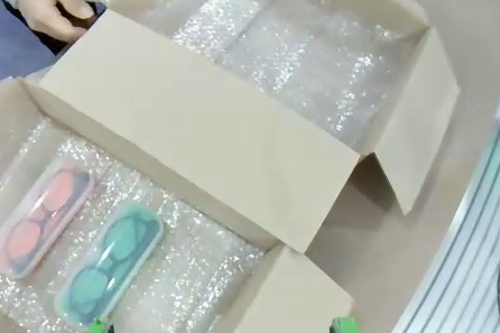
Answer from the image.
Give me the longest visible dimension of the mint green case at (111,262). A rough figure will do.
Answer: roughly 7 inches
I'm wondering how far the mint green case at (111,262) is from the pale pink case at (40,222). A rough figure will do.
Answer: roughly 4 inches
